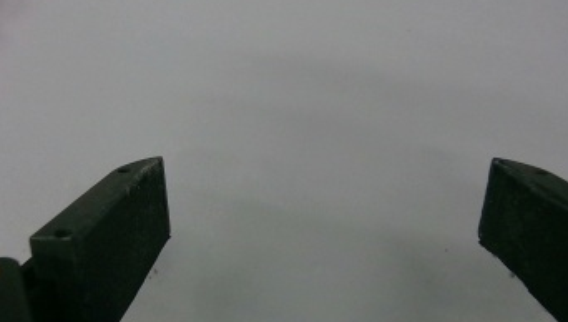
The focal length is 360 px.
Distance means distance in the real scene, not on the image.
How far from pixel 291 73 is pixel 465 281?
0.10 metres

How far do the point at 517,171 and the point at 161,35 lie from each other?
0.15 meters

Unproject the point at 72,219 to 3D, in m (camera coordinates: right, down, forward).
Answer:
(-0.036, 0.010, 0.062)

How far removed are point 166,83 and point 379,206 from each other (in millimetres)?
98

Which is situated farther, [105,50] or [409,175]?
[105,50]

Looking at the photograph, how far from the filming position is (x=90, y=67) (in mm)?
154

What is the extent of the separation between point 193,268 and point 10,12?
0.15 m

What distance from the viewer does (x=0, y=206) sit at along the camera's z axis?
0.12 metres

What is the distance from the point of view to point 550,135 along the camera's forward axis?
13.9cm

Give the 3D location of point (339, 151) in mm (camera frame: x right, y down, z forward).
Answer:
(21, -3, 135)

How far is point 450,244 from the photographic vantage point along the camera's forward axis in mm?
118

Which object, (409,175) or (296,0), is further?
(296,0)

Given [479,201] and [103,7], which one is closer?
[479,201]

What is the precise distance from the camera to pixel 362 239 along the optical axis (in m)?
0.12

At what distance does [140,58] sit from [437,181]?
0.13 meters

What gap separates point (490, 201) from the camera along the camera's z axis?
0.09 m

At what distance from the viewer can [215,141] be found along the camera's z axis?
5.36 inches

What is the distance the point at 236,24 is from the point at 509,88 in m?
0.12

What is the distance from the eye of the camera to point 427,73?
15.4cm

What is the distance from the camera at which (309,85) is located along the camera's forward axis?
0.492ft

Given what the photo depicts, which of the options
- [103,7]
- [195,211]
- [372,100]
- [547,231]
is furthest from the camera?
[103,7]

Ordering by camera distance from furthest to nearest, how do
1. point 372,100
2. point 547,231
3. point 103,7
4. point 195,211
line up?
point 103,7
point 372,100
point 195,211
point 547,231

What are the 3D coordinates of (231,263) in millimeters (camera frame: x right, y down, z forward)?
(-16, 32, 115)
